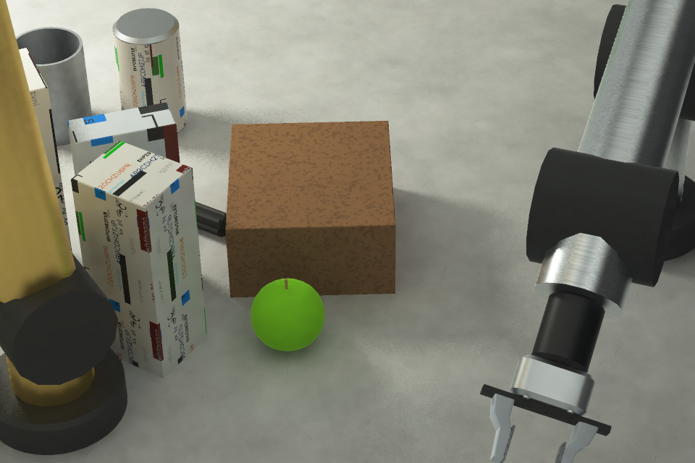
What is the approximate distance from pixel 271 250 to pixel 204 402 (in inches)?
6.16

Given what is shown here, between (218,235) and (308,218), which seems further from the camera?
(218,235)

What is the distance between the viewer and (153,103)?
1710 millimetres

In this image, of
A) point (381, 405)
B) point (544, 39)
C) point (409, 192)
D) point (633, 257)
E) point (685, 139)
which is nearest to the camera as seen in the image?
point (633, 257)

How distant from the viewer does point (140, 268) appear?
1393mm

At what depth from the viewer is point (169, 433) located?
1.41 meters

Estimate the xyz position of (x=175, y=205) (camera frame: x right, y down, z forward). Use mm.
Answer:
(-140, -21, 1386)

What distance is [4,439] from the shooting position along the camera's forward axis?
1.39m

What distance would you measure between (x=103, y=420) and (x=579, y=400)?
1.299 ft

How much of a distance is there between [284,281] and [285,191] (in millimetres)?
105

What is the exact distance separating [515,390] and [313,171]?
0.38 meters

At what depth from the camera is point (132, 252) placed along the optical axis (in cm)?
138.7

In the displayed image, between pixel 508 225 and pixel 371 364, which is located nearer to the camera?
pixel 371 364

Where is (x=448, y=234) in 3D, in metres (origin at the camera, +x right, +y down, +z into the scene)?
(0.096, 0.003, 1.613)

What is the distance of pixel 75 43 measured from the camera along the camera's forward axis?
1729mm

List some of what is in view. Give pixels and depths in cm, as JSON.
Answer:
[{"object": "can", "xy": [150, 61], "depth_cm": 168.0}]

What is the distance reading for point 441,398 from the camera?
56.55 inches

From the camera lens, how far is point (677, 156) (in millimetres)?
1535
